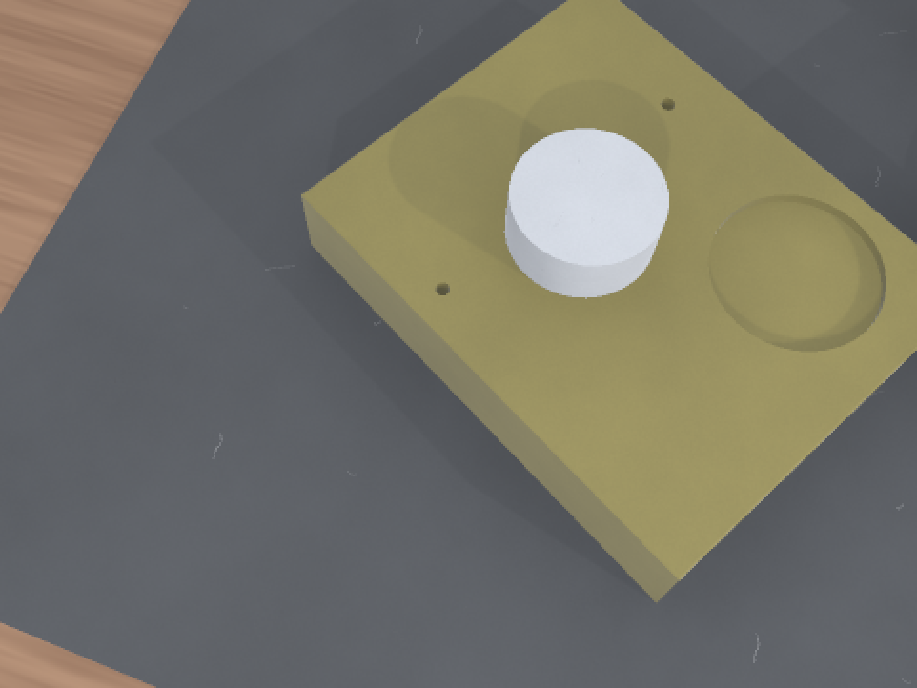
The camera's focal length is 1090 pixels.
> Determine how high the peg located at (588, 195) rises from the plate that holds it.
1.9 cm.
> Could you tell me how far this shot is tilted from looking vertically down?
24°.
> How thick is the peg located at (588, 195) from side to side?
4.4 cm.
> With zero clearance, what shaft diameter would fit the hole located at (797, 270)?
5.1 cm.
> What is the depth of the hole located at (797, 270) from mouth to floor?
0.4 cm.
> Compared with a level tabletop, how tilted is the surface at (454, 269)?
0°.
